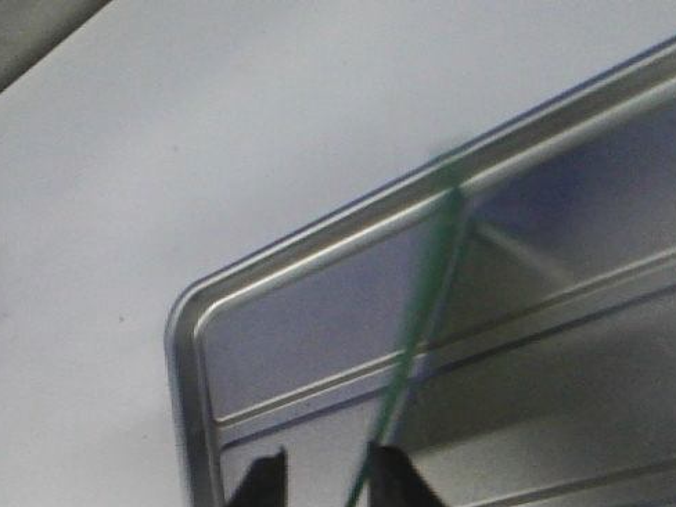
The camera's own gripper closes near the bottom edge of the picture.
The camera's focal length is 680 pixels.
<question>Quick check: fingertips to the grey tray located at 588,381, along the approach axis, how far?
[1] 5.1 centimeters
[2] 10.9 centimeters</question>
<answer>1</answer>
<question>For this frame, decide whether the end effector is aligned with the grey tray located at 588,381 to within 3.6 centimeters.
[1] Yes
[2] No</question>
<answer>2</answer>
